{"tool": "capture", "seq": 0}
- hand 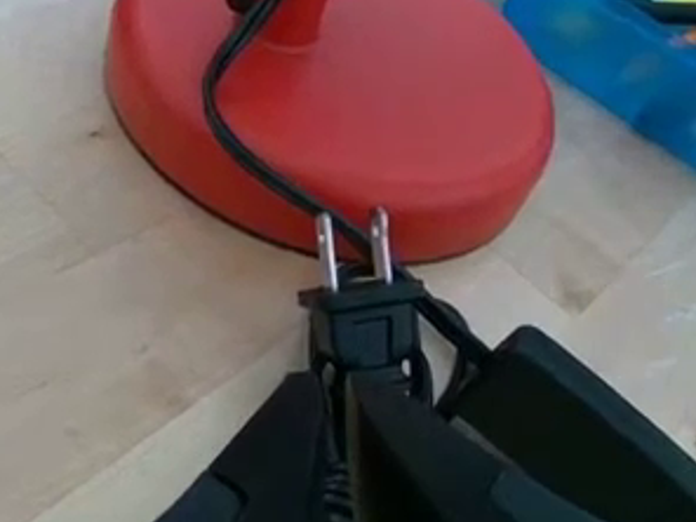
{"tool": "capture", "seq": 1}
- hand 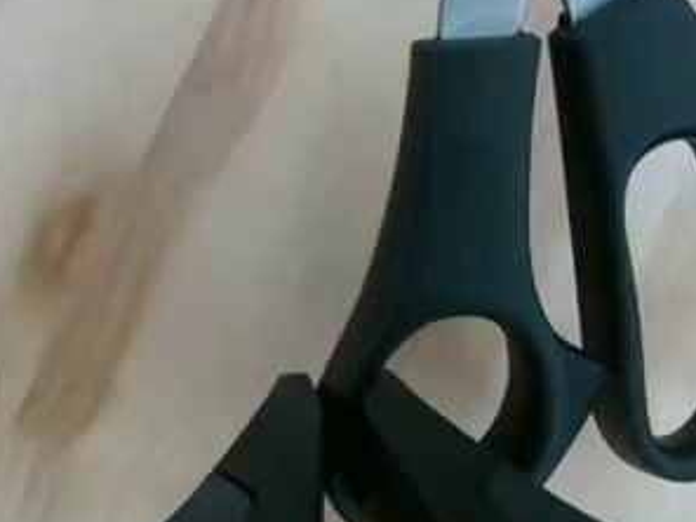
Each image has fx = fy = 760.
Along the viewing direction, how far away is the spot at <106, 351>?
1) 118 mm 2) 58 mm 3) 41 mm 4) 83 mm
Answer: 1
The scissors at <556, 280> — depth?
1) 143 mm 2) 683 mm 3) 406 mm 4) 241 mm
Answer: 1
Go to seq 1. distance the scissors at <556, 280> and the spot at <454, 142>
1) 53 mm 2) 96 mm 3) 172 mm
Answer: 1
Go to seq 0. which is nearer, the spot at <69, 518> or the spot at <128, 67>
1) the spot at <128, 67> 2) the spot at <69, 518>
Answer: 2
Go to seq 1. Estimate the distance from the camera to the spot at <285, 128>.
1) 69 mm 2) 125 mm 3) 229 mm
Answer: 2
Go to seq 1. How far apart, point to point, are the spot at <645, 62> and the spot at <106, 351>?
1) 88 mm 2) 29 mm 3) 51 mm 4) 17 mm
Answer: 1
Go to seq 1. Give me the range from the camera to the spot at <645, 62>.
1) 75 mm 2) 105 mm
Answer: 2
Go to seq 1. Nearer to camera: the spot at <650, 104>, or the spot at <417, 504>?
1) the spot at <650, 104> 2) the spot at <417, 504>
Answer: 2
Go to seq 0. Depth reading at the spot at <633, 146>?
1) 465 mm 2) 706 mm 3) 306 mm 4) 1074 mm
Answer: 3
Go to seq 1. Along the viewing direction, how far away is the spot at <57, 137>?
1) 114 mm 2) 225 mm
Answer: 1
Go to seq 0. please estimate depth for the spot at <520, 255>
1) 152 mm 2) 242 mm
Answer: 2
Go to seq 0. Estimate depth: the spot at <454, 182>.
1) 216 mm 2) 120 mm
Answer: 1
